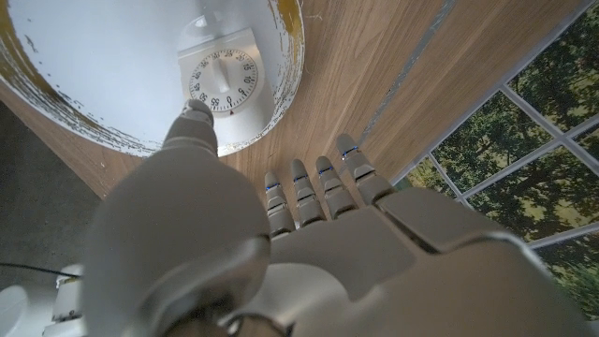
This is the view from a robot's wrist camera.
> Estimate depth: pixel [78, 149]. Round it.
The camera is 26 cm from pixel [78, 149].
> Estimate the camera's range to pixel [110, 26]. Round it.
It's 17 cm away.
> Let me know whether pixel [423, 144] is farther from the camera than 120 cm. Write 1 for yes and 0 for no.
0
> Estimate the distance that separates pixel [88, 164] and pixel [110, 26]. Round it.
That's roughly 20 cm.
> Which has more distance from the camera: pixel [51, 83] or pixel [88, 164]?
Farther: pixel [88, 164]
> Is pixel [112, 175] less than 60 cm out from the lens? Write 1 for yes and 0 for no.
1
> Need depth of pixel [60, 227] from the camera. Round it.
Pixel [60, 227] sits about 78 cm away.
